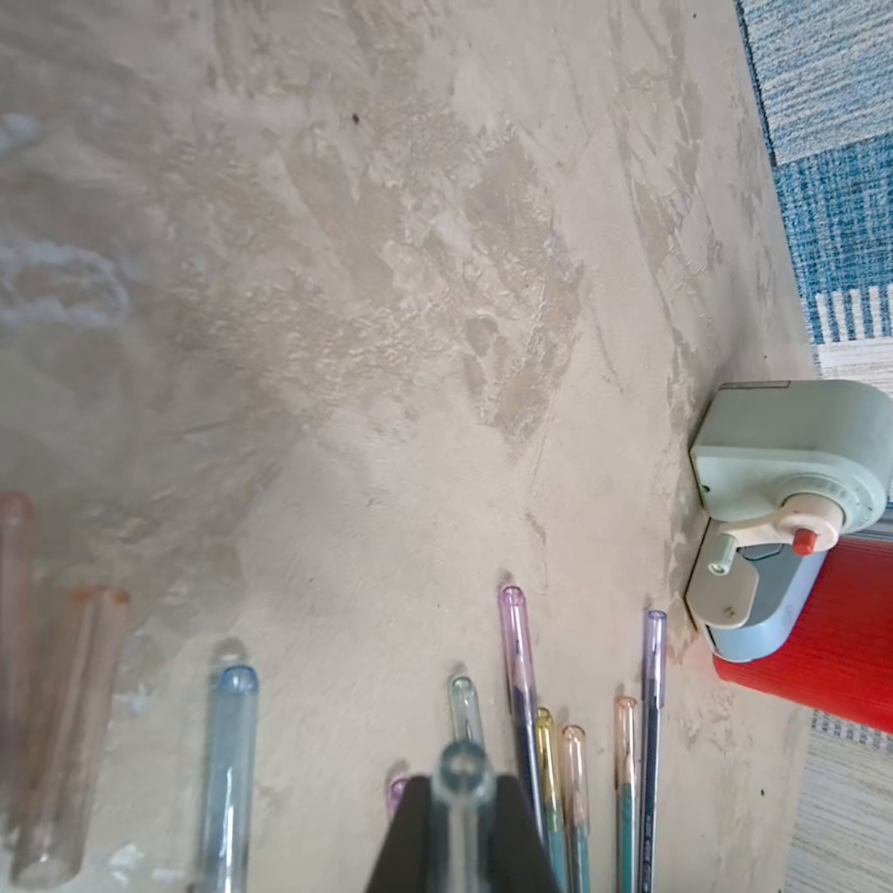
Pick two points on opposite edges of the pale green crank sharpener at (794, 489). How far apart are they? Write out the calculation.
Physical size ~ 12.4 cm
Edges: (790, 631), (798, 381)
Apparent size = sqrt((798 - 790)**2 + (631 - 381)**2) = 250 px
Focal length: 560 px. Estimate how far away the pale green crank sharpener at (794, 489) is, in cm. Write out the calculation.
Distance from the camera = focal length * physical size / apparent size = 560 * 12.4 / 250 = 27.8 cm
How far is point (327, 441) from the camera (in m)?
0.138
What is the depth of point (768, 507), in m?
0.293
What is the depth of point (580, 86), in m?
0.211
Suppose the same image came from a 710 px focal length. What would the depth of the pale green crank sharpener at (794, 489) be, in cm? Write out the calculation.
Distance from the camera = focal length * physical size / apparent size = 710 * 12.4 / 250 = 35.2 cm
